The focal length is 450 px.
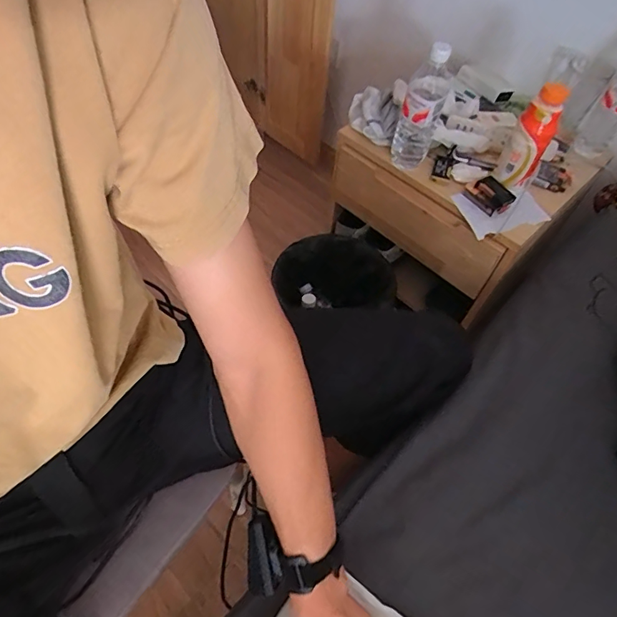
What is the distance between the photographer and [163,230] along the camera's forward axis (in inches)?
11.51

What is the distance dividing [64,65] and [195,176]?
0.312ft

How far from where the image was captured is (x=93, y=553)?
19.13 inches

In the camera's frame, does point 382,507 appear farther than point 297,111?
No

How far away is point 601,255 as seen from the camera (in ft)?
2.604

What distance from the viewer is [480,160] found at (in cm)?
89.4

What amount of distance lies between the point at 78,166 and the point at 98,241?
6.1cm

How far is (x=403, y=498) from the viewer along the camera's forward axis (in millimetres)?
568

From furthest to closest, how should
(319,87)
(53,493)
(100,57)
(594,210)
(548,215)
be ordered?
(319,87)
(594,210)
(548,215)
(53,493)
(100,57)

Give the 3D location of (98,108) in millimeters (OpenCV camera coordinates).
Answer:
(-101, -97, 217)

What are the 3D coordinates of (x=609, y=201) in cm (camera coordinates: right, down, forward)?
(60.4, -21.4, 90.6)

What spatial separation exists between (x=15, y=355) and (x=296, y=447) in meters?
0.225

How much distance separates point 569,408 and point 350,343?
0.344 meters

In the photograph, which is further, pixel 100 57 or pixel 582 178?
pixel 582 178

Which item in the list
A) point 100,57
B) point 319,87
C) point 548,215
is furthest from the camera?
point 319,87

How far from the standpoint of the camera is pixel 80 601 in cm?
47.8

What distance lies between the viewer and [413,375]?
2.033 ft

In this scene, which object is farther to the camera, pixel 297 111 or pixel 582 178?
pixel 297 111

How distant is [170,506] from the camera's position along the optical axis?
552 millimetres

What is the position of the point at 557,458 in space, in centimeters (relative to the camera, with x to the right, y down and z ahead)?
(35.0, 21.0, 63.2)

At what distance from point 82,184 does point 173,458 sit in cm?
36.4

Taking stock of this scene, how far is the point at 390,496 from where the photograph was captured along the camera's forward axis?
565 millimetres

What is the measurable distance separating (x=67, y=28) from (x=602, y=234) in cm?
91.4
